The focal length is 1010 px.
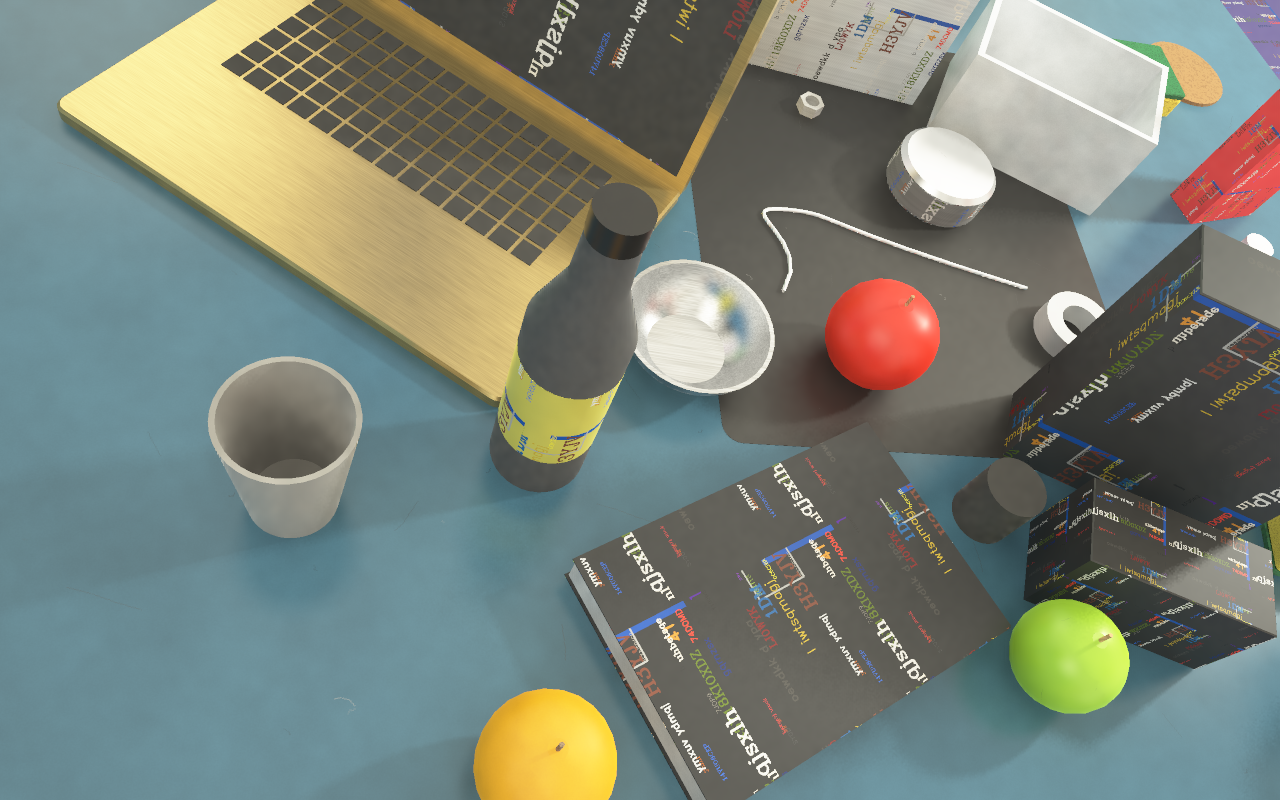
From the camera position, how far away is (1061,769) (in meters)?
0.615

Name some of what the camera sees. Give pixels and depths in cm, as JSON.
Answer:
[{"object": "coaster", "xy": [1193, 75], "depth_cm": 104.0}, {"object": "cylinder", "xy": [999, 500], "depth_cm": 64.9}]

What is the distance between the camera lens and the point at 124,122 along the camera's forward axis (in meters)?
0.664

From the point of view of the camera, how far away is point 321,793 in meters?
0.506

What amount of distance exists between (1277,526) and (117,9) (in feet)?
3.029

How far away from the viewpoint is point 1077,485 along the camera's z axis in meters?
0.724

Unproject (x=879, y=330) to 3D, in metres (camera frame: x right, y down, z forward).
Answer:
(0.159, -0.046, 0.670)

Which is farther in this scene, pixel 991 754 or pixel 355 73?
pixel 355 73

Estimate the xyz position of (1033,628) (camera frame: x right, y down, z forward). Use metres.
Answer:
(0.237, 0.138, 0.608)

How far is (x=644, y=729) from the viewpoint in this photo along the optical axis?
22.17 inches

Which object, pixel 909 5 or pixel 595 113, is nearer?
pixel 595 113

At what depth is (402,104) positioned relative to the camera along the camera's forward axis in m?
0.734

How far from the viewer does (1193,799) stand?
628mm

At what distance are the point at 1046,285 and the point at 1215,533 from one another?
260mm

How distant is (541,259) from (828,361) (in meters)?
0.219

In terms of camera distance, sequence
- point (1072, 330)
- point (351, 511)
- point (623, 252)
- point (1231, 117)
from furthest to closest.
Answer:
point (1231, 117) → point (1072, 330) → point (351, 511) → point (623, 252)

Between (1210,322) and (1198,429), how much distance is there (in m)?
0.098

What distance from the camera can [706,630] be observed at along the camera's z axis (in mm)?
574
